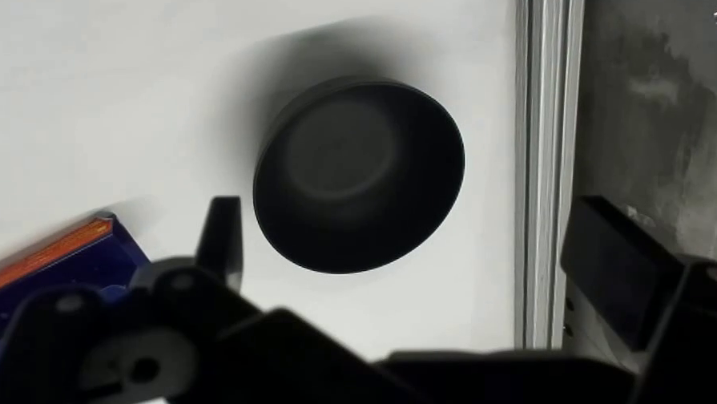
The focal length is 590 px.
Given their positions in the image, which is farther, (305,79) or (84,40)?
(305,79)

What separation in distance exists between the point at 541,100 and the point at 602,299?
366 mm

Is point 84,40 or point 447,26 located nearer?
point 84,40

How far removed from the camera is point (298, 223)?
0.474m

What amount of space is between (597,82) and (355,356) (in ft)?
1.470

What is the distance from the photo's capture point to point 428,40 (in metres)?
0.460

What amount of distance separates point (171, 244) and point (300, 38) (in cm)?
20.0

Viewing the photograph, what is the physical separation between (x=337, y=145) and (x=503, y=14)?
162 mm

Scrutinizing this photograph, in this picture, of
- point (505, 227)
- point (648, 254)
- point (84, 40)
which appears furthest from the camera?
point (505, 227)

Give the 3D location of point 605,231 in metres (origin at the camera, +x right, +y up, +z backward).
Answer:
(0.059, -0.007, -0.148)

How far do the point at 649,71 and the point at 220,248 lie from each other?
389 millimetres

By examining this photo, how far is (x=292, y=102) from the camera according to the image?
1.433 feet

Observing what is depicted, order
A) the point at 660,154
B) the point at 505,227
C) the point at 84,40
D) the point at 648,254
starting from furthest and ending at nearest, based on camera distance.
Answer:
the point at 505,227, the point at 660,154, the point at 84,40, the point at 648,254

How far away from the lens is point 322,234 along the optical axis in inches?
19.10

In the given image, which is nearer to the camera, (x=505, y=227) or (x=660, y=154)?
(x=660, y=154)

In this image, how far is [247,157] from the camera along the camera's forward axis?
463 millimetres

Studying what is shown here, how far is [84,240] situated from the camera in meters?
0.433

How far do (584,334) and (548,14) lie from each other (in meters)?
0.315

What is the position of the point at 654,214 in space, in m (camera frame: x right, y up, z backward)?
(0.221, -0.009, -0.463)

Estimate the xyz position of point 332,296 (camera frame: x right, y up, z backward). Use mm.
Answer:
(-25, -90, -557)

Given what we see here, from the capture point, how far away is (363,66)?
0.455 m

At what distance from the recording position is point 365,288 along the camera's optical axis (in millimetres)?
563

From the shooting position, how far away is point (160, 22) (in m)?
0.398
